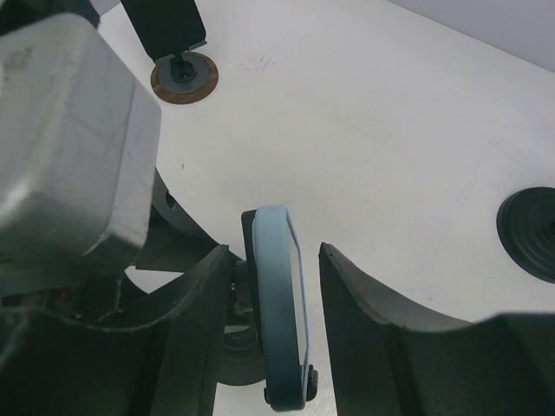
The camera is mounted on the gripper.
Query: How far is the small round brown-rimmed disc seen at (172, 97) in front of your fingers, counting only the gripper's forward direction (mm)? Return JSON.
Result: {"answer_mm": 325}
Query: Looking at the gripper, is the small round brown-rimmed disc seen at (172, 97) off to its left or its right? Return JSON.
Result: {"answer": "left"}
